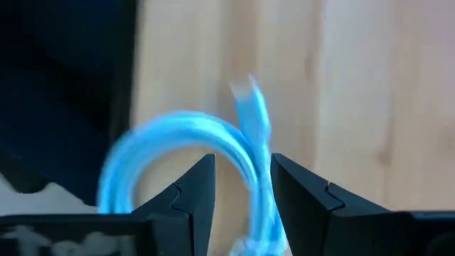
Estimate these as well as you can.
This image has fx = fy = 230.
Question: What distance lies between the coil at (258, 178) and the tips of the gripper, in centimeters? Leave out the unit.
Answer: 4.4

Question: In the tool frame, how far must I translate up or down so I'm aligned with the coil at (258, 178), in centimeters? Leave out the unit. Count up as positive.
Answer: -2.8

